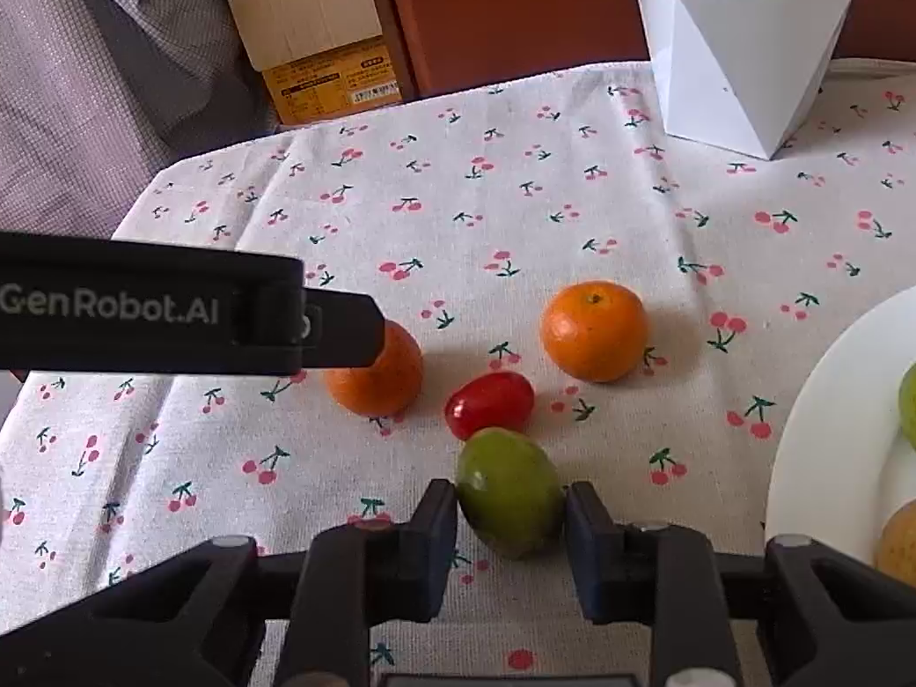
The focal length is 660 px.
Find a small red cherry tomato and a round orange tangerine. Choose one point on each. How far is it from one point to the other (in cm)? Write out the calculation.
Small red cherry tomato: pixel (488, 403), depth ≈ 19.0 cm
Round orange tangerine: pixel (595, 329), depth ≈ 19.4 cm
Difference across the image ≈ 3.8 cm
Depth difference = 19.4 - 19.0 = 0.4 cm
Distance = √(difference across the image² + depth difference²) = √(3.8² + 0.4²) = 3.8 cm
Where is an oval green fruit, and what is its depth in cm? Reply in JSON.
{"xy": [509, 491], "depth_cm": 14.5}
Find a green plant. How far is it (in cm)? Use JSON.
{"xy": [741, 49], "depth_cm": 24.4}
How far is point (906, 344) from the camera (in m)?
0.177
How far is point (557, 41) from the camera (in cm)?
34.2
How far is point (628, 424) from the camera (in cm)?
19.4
